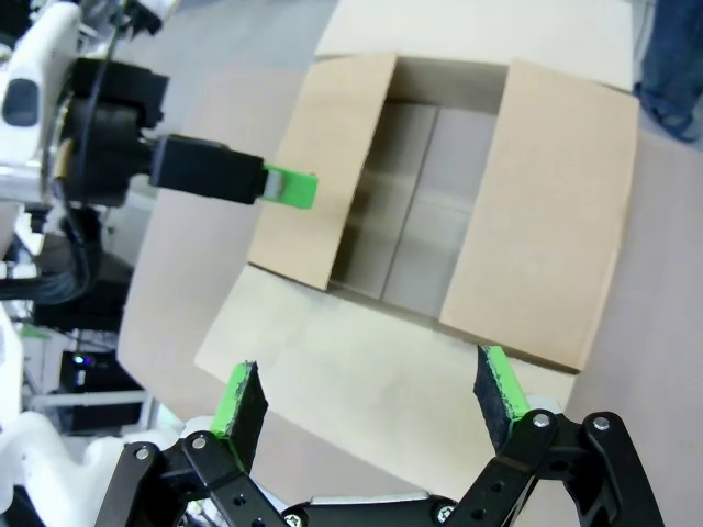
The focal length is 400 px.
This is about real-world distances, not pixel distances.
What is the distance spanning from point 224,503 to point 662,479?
45.2 cm

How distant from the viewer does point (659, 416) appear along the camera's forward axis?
1.006 ft

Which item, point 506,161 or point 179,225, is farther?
point 179,225

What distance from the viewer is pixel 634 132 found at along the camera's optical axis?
258 mm

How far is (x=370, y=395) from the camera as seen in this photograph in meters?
0.34

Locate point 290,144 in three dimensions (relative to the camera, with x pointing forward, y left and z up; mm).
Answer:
(417, 67, 138)

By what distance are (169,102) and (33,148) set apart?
7.155 ft

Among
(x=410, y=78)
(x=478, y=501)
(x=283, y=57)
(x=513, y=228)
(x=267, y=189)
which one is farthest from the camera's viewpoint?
(x=283, y=57)

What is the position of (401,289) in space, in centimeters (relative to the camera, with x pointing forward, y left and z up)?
(44.8, -5.6, -2.0)

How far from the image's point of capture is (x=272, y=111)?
0.58 metres

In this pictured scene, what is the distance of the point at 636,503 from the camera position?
0.199 feet

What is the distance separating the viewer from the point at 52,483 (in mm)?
405

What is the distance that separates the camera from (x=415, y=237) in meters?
0.45

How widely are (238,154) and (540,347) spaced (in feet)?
0.82

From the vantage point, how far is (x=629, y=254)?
347 mm

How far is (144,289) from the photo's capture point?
0.68 metres

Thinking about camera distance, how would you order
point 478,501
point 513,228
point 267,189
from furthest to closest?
point 513,228 → point 267,189 → point 478,501

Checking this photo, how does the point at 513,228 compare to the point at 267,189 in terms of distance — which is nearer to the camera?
the point at 267,189

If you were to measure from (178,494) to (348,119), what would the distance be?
1.169 ft

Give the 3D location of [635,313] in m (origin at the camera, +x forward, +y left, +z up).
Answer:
(0.338, -0.291, -0.043)

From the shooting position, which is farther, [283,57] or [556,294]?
[283,57]

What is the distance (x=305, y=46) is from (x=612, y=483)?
184.4 cm

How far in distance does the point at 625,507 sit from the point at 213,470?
9.6 centimetres
